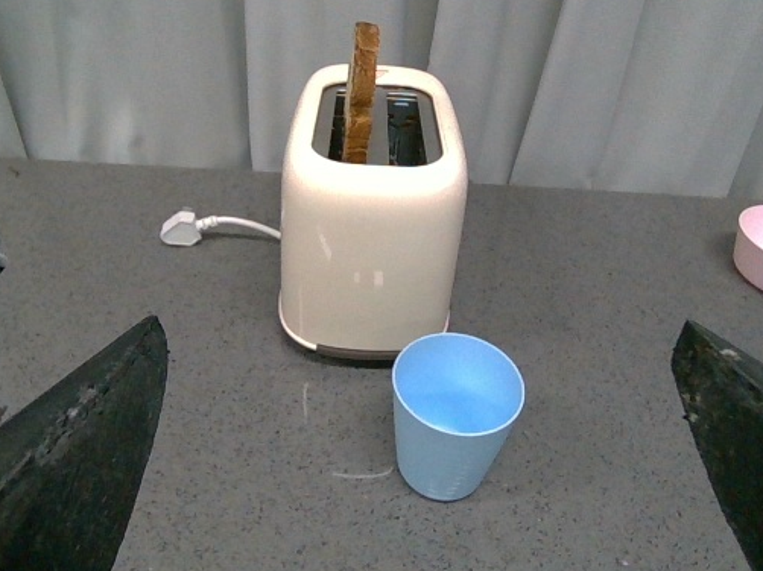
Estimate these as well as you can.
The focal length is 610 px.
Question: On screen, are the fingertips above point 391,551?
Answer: yes

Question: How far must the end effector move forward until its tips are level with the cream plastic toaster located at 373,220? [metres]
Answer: 0.27

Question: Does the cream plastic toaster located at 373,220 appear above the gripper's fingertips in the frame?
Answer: yes

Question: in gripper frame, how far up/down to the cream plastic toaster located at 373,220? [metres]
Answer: down: 0.12

